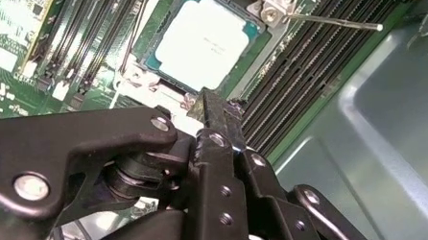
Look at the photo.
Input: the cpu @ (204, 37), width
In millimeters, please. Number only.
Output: 44
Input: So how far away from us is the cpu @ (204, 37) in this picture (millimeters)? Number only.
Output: 211
